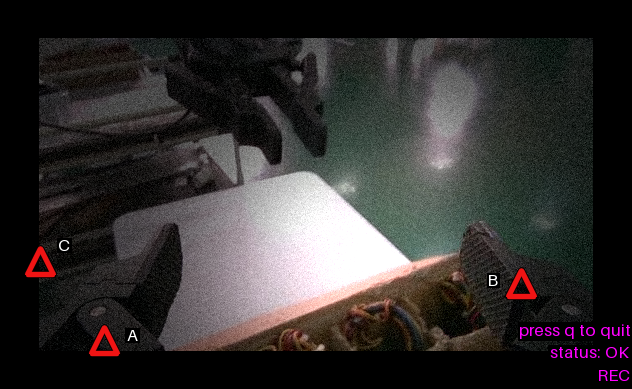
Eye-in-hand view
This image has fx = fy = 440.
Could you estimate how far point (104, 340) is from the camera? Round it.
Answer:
Approximately 9 cm.
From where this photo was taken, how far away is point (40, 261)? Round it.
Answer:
Approximately 140 cm.
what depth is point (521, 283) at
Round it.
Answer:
Approximately 11 cm.
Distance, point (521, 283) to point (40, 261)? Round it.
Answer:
Approximately 163 cm.
